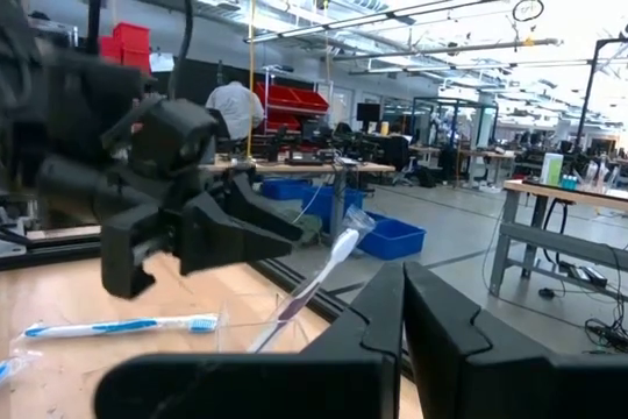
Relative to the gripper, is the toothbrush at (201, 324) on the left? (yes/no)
yes
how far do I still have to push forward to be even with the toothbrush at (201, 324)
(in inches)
10.4 in
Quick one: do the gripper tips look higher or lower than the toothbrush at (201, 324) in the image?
higher
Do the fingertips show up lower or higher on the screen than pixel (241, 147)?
lower
